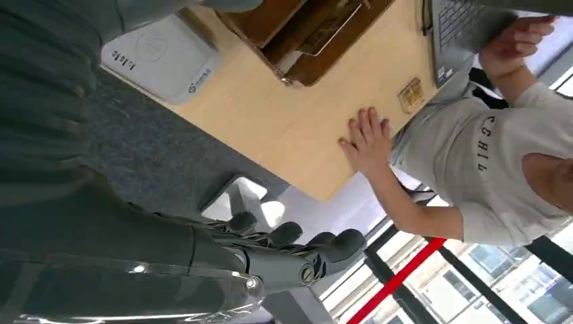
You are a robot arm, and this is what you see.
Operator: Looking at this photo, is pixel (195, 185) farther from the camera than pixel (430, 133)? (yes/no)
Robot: yes
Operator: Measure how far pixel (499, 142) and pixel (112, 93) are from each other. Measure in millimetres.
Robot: Measured in 3D, the distance from pixel (499, 142) to pixel (112, 93) is 1251 mm.
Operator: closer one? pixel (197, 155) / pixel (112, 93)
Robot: From the camera's viewpoint, the closer of pixel (197, 155) and pixel (112, 93) is pixel (112, 93).
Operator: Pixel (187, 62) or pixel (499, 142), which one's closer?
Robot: Of pixel (499, 142) and pixel (187, 62), the lower depth value goes to pixel (187, 62).
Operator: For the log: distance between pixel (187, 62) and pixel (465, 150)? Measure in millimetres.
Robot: The distance from pixel (187, 62) to pixel (465, 150) is 817 mm.
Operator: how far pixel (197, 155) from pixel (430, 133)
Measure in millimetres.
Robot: A straight line from pixel (197, 155) to pixel (430, 133) would be 1032 mm long.
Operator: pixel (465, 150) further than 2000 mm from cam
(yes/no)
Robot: no
